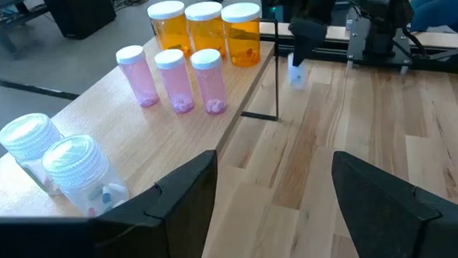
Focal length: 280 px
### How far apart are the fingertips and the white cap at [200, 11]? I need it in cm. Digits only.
27

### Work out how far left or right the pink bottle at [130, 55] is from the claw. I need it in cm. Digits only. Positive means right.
-13

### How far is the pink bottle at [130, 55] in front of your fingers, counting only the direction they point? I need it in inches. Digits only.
7

